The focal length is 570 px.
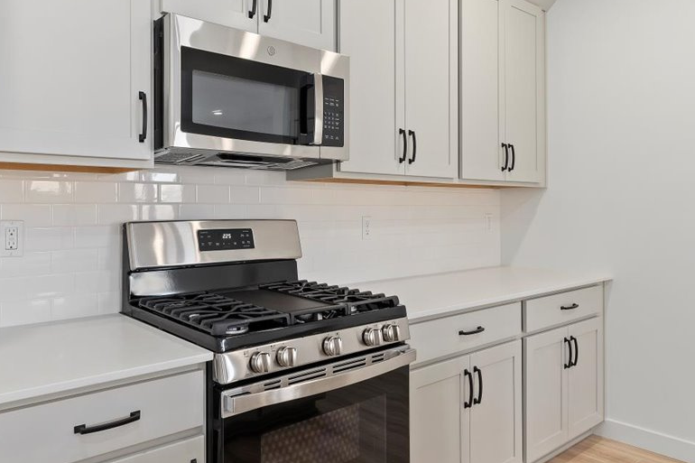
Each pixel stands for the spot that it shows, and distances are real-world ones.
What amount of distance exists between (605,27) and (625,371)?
1917 millimetres

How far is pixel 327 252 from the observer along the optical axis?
266cm

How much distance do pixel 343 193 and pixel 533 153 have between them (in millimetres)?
1364

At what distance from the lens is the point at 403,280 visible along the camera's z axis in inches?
119

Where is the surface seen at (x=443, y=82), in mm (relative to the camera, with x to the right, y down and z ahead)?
(459, -732, 2823)

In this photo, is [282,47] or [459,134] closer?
[282,47]

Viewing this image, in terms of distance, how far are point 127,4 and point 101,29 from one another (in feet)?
0.40

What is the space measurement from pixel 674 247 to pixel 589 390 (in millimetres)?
870

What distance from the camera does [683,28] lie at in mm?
3108

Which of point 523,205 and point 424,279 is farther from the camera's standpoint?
point 523,205

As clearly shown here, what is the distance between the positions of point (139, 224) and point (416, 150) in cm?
133

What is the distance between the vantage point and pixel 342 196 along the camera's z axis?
2.74 m

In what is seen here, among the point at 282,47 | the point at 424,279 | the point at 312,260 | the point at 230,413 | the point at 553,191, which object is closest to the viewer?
the point at 230,413

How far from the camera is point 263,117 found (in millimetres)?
1972

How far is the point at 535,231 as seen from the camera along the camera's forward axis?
371cm

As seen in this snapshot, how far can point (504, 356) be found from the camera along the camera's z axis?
2621 millimetres

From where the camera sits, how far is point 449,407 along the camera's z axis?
2.33 metres

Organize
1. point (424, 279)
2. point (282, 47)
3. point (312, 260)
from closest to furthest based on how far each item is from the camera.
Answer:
1. point (282, 47)
2. point (312, 260)
3. point (424, 279)

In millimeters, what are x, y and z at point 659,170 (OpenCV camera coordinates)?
(1621, -332, 3220)

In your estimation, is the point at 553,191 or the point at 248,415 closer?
the point at 248,415

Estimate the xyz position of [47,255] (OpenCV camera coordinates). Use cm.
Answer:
(-98, 8, 174)

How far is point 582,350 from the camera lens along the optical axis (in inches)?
127

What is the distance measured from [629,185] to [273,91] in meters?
2.23
